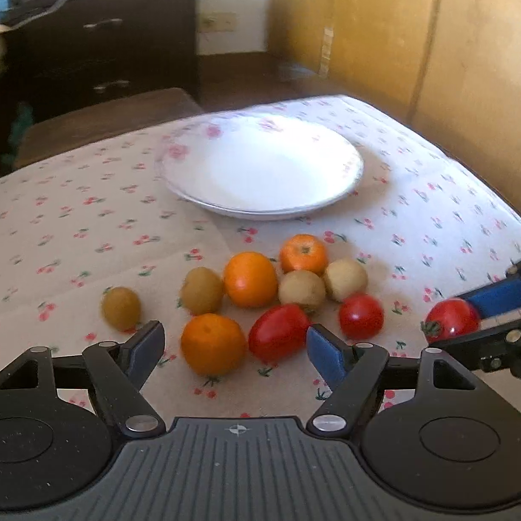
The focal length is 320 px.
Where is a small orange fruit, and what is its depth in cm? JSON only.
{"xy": [303, 251], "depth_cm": 20.5}
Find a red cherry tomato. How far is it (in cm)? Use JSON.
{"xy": [277, 333], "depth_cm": 16.5}
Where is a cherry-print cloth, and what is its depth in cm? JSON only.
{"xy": [88, 220], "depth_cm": 26.0}
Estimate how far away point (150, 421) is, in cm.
6.2
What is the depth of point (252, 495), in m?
0.04
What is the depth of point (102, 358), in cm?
9.0
